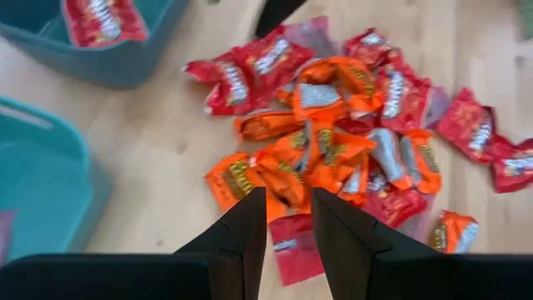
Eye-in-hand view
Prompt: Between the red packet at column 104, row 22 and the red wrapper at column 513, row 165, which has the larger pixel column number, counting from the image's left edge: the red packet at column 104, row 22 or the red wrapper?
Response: The red wrapper.

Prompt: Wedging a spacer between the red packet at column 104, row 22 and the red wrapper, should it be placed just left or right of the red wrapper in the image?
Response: Left.

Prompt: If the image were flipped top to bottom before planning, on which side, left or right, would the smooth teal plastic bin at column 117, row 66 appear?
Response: Left.

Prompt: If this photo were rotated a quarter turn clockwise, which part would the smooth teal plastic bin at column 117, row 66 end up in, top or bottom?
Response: Top.

